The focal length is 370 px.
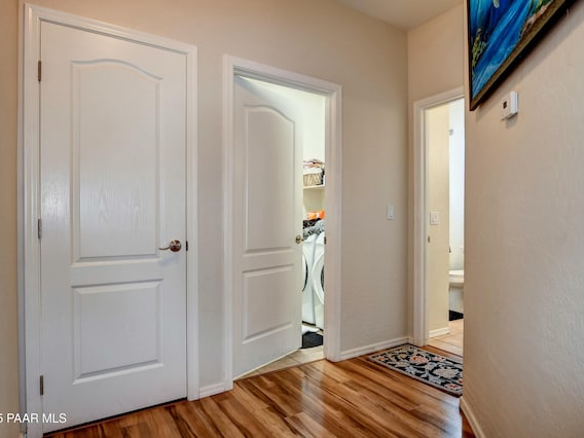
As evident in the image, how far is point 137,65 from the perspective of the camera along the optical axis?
6.65ft

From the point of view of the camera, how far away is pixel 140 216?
2042 millimetres

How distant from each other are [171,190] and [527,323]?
1797mm

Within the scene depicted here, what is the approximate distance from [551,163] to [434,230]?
94.9 inches

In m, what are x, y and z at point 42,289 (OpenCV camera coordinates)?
(-1.21, 0.34, 1.80)

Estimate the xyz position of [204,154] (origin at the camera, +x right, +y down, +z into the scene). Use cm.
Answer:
(-52, -38, 221)

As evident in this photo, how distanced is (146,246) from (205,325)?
0.59 metres

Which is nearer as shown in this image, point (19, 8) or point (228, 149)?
point (19, 8)

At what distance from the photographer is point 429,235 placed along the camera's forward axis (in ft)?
10.7

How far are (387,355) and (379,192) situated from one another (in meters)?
1.31

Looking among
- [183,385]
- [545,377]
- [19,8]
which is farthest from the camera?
[183,385]

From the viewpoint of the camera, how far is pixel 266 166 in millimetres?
2695

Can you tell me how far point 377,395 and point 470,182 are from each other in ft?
4.48

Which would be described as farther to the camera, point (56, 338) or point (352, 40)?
point (352, 40)

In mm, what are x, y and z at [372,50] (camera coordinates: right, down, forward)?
(662, -1380, 3026)

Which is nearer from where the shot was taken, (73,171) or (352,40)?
(73,171)

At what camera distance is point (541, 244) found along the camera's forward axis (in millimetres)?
1090

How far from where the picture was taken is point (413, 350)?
304 centimetres

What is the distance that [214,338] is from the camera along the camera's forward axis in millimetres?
2254

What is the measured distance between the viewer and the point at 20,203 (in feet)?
5.69

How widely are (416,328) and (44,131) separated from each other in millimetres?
2973

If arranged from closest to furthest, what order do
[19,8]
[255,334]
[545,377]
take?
1. [545,377]
2. [19,8]
3. [255,334]

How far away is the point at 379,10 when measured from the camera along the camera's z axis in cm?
291
